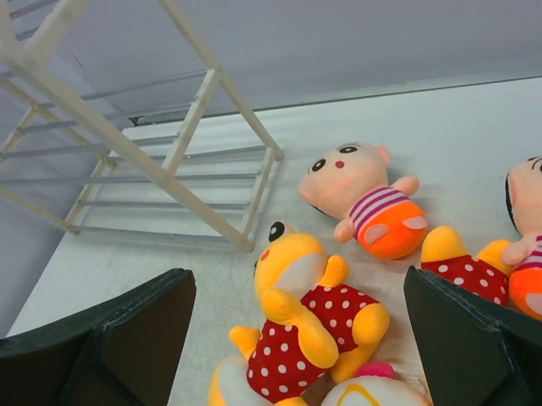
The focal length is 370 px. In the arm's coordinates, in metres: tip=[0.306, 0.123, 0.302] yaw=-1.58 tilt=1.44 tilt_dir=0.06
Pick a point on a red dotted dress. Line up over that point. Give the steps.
Red dotted dress: pixel (279, 371)
Going straight down, the gripper lands at: (417, 383)
Gap right in the image: about -0.114 m
Gap up in the image: about 0.004 m
Image right, in the arm's axes = (cos(yaw), sin(yaw)) = (cos(-1.58), sin(-1.58)) = (-0.009, -1.000)
Image up, in the arm's axes = (-sin(yaw), cos(yaw)) = (1.000, -0.009)
Move = gap right * image right + gap up * image up = -0.114 * (-0.009, -1.000) + 0.004 * (1.000, -0.009) = (0.005, 0.114) m
Goal = tip + move = (0.306, 0.123) + (0.005, 0.114) = (0.311, 0.237) m
Length of the move = sqrt(0.005^2 + 0.114^2) = 0.114 m
Lined up before the move (within 0.02 m)? 0.114 >= 0.02, so no
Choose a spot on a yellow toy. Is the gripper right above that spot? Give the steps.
Yellow toy: pixel (323, 327)
Going straight down, the gripper lands at: (417, 383)
Gap right in the image: about -0.069 m
Gap up in the image: about 0.042 m
Image right, in the arm's axes = (cos(yaw), sin(yaw)) = (cos(-1.58), sin(-1.58)) = (-0.009, -1.000)
Image up, in the arm's axes = (-sin(yaw), cos(yaw)) = (1.000, -0.009)
Move = gap right * image right + gap up * image up = -0.069 * (-0.009, -1.000) + 0.042 * (1.000, -0.009) = (0.043, 0.069) m
Goal = tip + move = (0.306, 0.123) + (0.043, 0.069) = (0.349, 0.192) m
Length of the move = sqrt(0.043^2 + 0.069^2) = 0.081 m
Lined up (within 0.02 m)? 0.081 >= 0.02, so no
